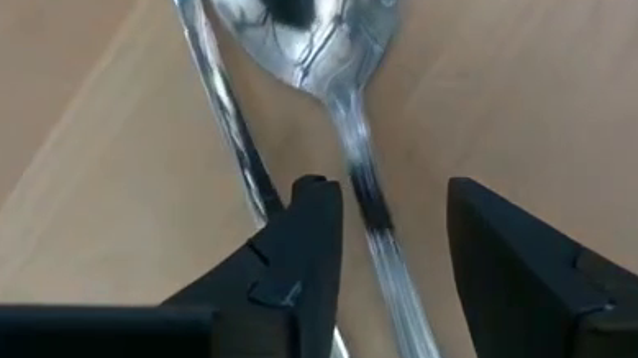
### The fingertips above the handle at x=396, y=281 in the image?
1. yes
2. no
1

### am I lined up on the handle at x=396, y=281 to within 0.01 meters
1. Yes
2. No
2

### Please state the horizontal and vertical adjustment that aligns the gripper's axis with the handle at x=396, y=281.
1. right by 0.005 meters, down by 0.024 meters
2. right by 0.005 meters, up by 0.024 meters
1

